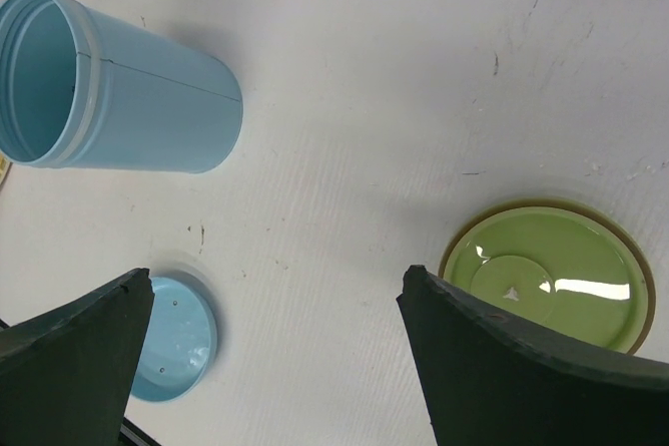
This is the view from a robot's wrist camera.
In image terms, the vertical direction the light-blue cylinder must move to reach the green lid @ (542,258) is down.
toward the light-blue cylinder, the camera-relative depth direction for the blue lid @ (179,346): closer
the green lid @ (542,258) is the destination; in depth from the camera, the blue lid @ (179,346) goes closer
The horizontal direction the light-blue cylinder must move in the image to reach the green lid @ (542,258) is right.
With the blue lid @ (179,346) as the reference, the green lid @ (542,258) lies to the right in the picture.
